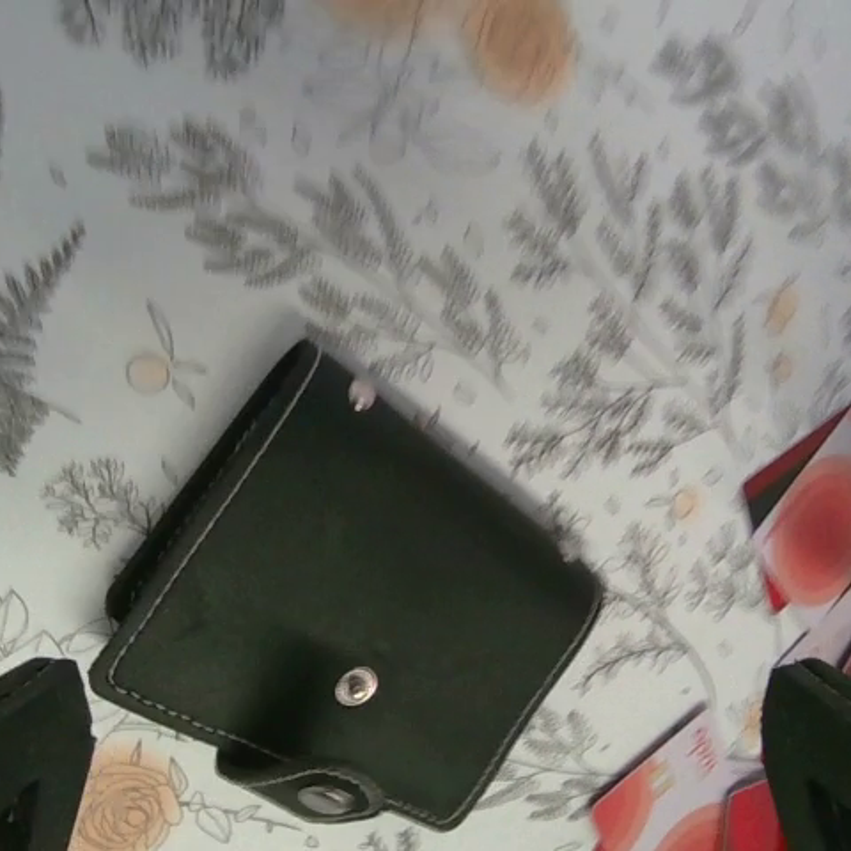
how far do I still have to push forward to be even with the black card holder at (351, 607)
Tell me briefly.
6.5 centimeters along the approach axis.
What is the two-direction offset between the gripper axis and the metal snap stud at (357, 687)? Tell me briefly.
Go 1.6 centimeters to the left and 5.6 centimeters down.
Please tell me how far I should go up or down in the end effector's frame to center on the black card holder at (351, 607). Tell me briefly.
The gripper should go 3.7 centimeters down.
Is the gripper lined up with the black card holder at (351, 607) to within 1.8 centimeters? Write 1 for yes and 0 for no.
0
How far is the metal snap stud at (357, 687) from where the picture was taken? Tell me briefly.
17.3 centimeters from the camera.
